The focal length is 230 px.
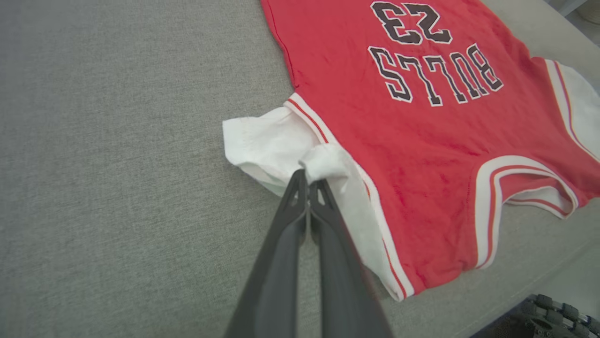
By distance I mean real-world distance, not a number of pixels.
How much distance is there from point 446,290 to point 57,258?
0.239 m

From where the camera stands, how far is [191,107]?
16.7 centimetres

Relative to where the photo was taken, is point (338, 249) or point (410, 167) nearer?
point (338, 249)

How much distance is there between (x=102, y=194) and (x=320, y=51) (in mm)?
199

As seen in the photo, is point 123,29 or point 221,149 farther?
point 123,29

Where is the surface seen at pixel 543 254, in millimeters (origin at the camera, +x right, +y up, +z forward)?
(207, -79, 182)

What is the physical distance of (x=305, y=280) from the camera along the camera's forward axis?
13.9 cm

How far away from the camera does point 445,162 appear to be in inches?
7.15

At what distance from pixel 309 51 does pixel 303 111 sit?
0.237 feet

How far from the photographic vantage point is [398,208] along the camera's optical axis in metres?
0.163

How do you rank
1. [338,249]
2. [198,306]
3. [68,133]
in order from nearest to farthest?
[338,249] < [198,306] < [68,133]

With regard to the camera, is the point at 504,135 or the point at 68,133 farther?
the point at 504,135

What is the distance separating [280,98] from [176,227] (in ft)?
0.389

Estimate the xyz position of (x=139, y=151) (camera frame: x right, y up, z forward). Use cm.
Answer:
(-10.5, 0.7, 14.8)

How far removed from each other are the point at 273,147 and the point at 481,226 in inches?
6.11

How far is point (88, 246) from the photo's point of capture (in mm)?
123

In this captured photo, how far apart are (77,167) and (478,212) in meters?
0.271

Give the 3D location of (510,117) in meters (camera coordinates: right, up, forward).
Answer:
(0.213, 0.045, 0.223)

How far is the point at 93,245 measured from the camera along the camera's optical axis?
0.124 m

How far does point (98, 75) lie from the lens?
0.166 meters

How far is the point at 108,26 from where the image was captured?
0.621 feet

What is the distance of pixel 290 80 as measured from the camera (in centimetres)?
19.2

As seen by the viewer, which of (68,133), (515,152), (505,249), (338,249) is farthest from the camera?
(515,152)
